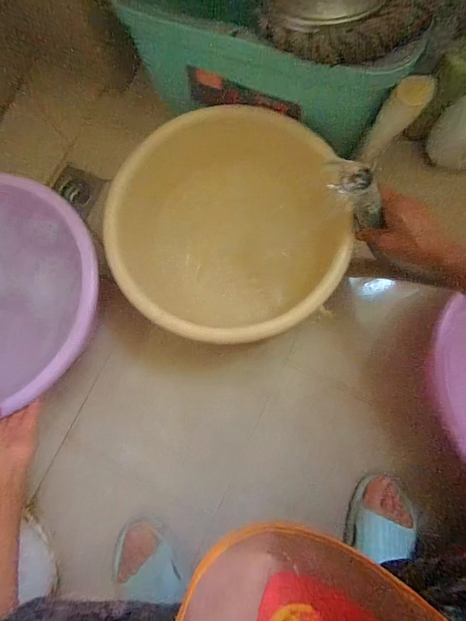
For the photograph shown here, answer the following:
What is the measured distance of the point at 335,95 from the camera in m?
0.478

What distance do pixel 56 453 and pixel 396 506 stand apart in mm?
587

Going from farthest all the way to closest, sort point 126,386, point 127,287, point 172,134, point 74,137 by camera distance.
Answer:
point 74,137 > point 126,386 > point 172,134 > point 127,287

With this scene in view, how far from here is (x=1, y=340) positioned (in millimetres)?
499

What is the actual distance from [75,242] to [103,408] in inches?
11.93

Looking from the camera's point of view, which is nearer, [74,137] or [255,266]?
[255,266]

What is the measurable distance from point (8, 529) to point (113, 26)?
0.829 metres

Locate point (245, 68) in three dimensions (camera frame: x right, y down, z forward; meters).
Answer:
(0.019, -0.384, 0.487)

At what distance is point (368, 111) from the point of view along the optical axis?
471mm

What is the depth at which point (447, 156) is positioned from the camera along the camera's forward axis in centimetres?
58.2

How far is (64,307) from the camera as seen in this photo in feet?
1.635

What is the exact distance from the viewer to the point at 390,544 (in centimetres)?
47.2

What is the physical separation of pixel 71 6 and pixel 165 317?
2.029ft

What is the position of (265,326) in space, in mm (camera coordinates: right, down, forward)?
(50, 23, 467)

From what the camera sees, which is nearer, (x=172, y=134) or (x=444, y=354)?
(x=172, y=134)

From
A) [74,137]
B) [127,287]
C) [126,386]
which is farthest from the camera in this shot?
[74,137]

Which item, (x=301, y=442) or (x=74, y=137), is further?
(x=74, y=137)

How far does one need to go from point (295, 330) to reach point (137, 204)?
36.7 centimetres

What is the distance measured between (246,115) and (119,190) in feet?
0.819

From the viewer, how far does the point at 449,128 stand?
0.556m

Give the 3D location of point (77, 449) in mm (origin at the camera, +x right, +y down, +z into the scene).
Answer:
(-286, 255, 569)

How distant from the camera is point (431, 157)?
60.1 centimetres

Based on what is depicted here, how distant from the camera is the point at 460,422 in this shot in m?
0.604
